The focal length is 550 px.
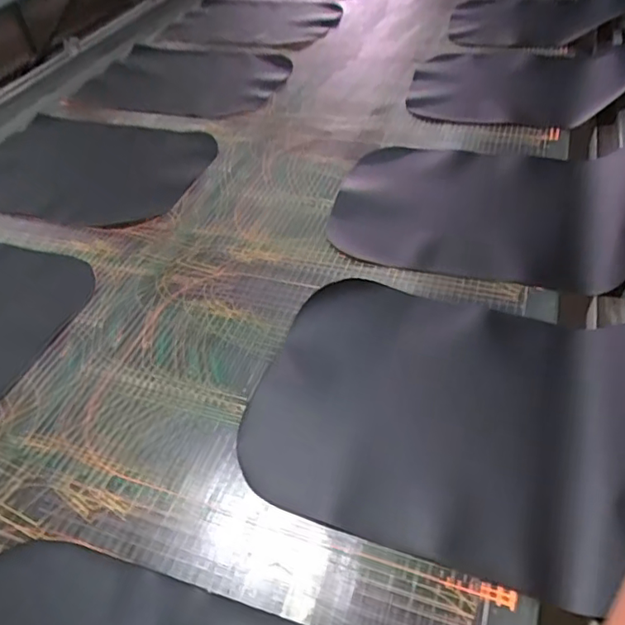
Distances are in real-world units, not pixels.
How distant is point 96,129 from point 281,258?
0.591 meters

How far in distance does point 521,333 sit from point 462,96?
1.987 ft

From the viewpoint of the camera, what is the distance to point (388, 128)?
3.348ft

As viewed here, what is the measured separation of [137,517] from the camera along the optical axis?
1.750ft

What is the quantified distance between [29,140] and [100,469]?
2.699ft

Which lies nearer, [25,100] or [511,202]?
[511,202]

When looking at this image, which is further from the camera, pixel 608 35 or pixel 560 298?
pixel 608 35

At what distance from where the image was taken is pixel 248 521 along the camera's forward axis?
1.717ft

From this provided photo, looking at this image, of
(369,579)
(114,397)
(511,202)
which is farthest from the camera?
(511,202)

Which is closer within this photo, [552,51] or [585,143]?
[585,143]

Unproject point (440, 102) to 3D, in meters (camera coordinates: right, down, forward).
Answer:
(0.244, -0.401, 1.052)

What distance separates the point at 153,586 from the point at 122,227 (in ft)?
1.850

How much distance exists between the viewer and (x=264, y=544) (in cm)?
50.5

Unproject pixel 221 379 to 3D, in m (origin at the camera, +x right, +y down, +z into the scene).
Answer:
(-0.106, 0.079, 0.644)

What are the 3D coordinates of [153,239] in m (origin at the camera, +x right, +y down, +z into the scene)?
(-0.247, -0.113, 0.853)

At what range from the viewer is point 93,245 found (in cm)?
84.9

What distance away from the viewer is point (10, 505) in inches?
21.75

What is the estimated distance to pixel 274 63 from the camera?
1.298 meters

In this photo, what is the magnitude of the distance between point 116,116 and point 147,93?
10.28 inches

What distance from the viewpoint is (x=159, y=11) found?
1.550 meters

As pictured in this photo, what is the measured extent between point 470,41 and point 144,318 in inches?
39.98

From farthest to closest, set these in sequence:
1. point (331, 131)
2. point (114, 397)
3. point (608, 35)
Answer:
point (608, 35) → point (331, 131) → point (114, 397)

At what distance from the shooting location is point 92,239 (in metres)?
0.860
